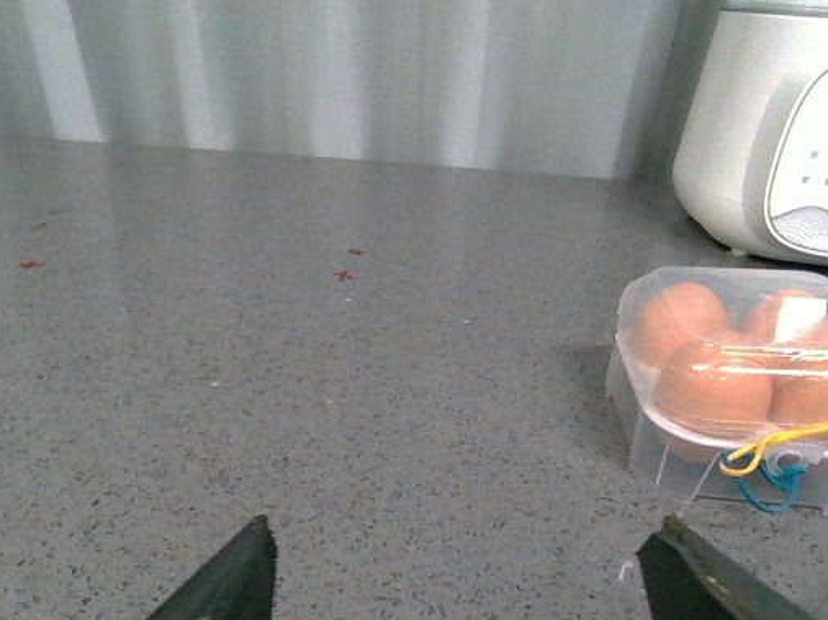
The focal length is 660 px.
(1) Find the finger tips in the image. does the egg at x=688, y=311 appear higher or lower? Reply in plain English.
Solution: In the image, the egg at x=688, y=311 appears higher than the finger tips.
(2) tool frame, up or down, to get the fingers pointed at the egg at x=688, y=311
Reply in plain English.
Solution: In the gripper frame, the vertical direction toward the egg at x=688, y=311 is down.
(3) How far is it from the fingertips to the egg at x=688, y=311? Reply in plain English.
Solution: Straight-line range from the fingertips to the egg at x=688, y=311: 21.4 centimetres.
